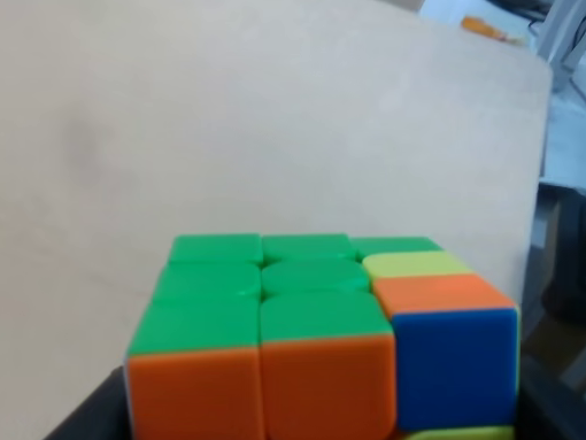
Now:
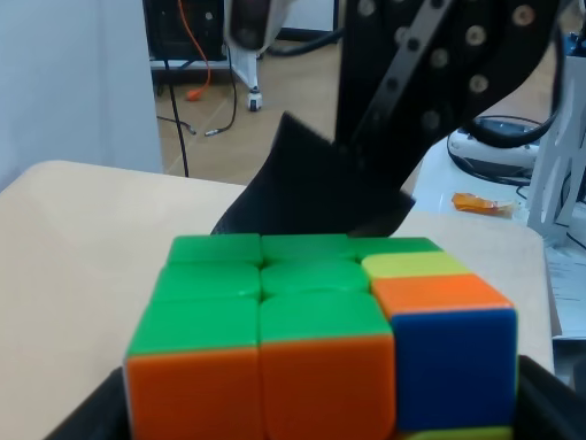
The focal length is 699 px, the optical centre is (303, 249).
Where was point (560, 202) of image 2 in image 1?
[572, 43]
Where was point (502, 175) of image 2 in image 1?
[518, 6]
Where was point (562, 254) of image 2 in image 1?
[559, 99]
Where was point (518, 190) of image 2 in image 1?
[531, 25]
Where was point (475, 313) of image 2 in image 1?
on the gripper
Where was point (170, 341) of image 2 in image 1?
moved
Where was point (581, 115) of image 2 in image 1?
out of view
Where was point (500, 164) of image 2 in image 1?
out of view
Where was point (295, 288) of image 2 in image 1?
moved
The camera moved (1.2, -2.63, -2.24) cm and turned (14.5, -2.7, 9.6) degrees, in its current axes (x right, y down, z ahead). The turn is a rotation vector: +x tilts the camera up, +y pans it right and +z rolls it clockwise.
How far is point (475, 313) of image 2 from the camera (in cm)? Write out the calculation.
Match in image 1: it moves with the camera, so can't triangulate
Depth by eye ≈ 9.4 cm
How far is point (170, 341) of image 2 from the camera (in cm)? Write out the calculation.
Match in image 1: it moved, so can't triangulate
Depth by eye ≈ 9.1 cm
